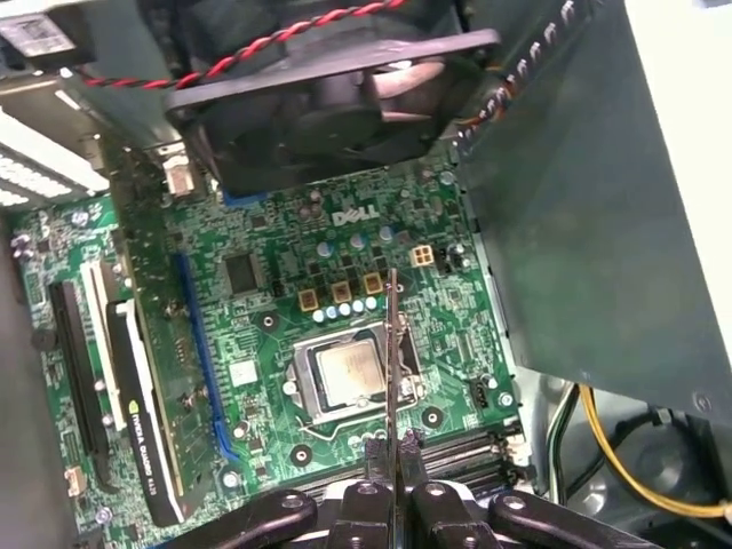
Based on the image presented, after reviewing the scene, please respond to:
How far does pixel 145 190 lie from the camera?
8.35 inches

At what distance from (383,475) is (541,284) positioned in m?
0.13

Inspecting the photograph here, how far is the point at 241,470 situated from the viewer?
24.2 cm

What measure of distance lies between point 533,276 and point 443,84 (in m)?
0.11

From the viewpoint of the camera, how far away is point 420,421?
255 mm

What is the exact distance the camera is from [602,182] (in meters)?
0.16

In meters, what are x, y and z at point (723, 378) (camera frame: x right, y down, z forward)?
(0.101, 0.027, 0.126)

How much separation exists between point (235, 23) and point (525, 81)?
0.12 m

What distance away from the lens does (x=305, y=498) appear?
100 millimetres

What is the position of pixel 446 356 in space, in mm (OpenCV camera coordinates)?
(47, 43, 258)

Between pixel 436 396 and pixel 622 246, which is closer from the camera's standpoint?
pixel 622 246

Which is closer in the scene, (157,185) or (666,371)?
(666,371)

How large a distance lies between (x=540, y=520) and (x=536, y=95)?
156 mm

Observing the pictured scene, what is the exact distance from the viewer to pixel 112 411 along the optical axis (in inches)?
8.91

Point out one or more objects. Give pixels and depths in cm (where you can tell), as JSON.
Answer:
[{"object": "CPU socket", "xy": [342, 378], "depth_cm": 24.6}, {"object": "black fan", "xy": [331, 104], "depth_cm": 14.4}, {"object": "ram", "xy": [394, 343]}, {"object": "grey metal box", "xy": [572, 228], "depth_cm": 18.0}]

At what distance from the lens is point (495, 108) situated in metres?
0.21

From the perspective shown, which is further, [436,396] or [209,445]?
[436,396]

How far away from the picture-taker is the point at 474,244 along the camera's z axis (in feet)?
0.87
